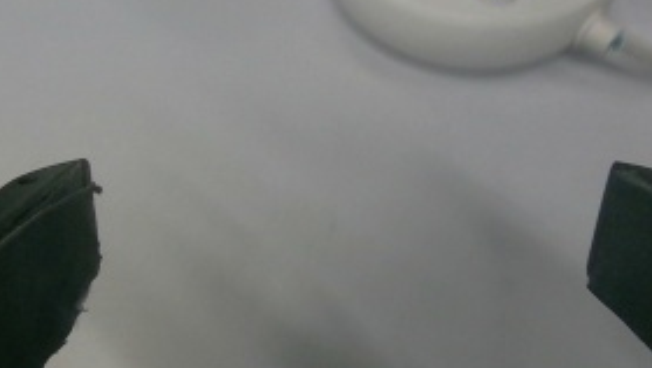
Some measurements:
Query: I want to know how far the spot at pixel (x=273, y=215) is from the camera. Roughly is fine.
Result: Approx. 7 inches
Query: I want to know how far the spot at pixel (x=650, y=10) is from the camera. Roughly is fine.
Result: Approx. 9 inches
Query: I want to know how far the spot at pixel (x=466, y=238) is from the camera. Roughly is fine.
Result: Approx. 7 inches
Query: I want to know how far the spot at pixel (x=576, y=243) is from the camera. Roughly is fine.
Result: Approx. 7 inches
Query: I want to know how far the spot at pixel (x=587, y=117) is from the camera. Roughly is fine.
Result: Approx. 8 inches
